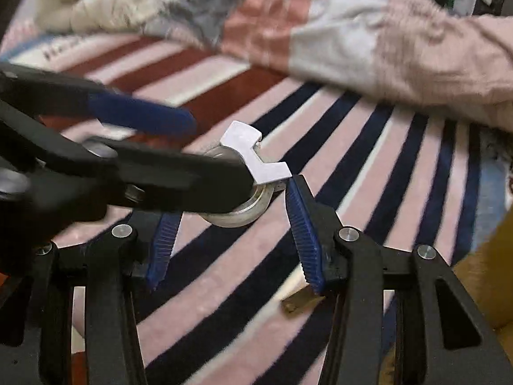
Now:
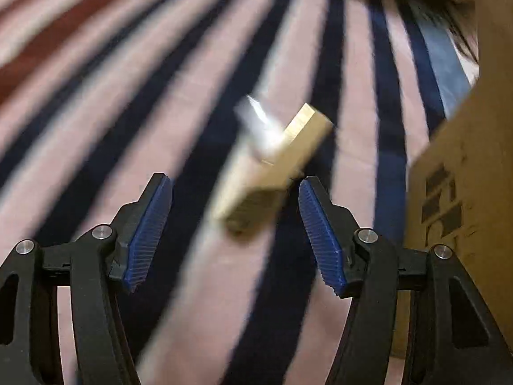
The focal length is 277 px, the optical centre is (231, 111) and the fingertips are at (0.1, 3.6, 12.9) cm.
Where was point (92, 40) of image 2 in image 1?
[214, 139]
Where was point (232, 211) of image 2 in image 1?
[291, 296]
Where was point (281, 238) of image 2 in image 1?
[314, 320]
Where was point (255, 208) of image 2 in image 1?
[306, 298]
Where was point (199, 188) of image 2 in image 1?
[276, 277]
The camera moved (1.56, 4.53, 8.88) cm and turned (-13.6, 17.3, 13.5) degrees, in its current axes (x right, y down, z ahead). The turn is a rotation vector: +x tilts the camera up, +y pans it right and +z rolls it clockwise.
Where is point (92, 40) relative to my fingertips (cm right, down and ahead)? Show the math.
Match in image 1: (214, 139)
Lens distortion: too large to triangulate
Estimated depth: about 25.5 cm
Right of the camera: about -14.5 cm
Down from the camera: about -7.4 cm
From the fingertips = (right, down, depth) - fingertips = (-14.5, -7.4, 25.5) - (0.1, 3.6, 12.9) = (-14.6, -11.0, 12.6) cm
Between the fingers? no
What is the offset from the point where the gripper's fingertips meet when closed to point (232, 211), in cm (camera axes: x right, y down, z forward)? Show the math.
Match in image 1: (291, 296)
Lens distortion: too large to triangulate
Estimated depth: about 15.2 cm
Right of the camera: about 0.1 cm
Down from the camera: about 5.8 cm
From the fingertips = (right, down, depth) - fingertips = (0.1, 5.8, 15.2) - (0.1, 3.6, 12.9) = (0.0, 2.2, 2.3) cm
Between the fingers? no
